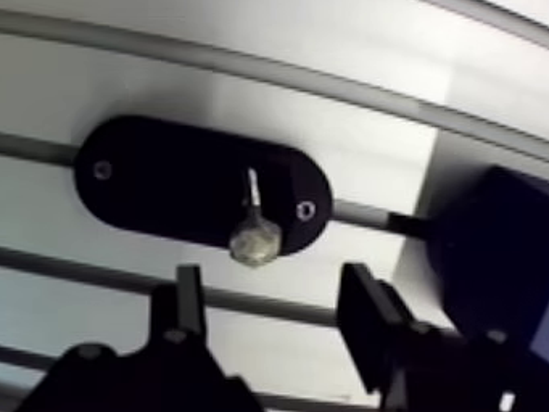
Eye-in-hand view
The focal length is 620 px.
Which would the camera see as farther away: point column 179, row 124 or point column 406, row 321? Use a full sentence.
Checking point column 179, row 124 against point column 406, row 321, the farther from the camera turns out to be point column 179, row 124.
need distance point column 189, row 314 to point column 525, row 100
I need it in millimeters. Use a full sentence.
As the crow flies, point column 189, row 314 to point column 525, row 100 is 194 mm.
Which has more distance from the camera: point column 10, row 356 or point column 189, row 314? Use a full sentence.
Of point column 189, row 314 and point column 10, row 356, the one farther from the camera is point column 10, row 356.
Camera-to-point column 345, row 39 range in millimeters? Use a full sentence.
From the viewpoint of this photo, point column 345, row 39 is 241 mm away.
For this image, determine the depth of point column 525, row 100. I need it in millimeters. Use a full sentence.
The image puts point column 525, row 100 at a depth of 262 mm.
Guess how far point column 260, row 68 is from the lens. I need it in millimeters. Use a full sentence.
The depth at point column 260, row 68 is 246 mm.
